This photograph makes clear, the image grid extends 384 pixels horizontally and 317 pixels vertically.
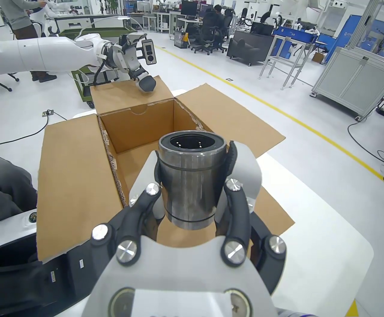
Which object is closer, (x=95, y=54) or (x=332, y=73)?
(x=95, y=54)

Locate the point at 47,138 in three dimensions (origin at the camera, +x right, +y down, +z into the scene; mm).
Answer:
(-306, -34, 300)

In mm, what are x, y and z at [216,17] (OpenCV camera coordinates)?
(812, -3677, 3647)

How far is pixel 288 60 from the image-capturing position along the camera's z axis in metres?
2.639

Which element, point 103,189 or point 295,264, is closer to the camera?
point 103,189

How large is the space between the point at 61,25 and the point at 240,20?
4581 millimetres

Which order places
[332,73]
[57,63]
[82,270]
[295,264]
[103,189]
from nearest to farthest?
[103,189]
[295,264]
[57,63]
[82,270]
[332,73]

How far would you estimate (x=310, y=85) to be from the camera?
296.4 centimetres

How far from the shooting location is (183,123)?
45.1 cm

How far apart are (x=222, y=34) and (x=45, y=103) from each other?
4474mm

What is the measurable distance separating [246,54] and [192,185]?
4535 mm

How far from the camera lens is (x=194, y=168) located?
8.9cm

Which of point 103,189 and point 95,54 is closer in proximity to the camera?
point 103,189

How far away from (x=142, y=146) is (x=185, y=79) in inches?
96.38

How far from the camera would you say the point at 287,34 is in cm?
231.5

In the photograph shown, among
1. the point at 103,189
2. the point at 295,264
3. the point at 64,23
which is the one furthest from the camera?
the point at 64,23

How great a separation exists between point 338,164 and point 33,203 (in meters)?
2.522

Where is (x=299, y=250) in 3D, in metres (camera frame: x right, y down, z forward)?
(0.276, 0.234, 0.324)

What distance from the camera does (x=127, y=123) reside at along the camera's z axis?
0.427 metres

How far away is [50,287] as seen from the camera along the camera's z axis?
1.541 ft

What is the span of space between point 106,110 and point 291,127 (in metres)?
2.157

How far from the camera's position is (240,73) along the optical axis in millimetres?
3113

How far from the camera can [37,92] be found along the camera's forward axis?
185.6cm
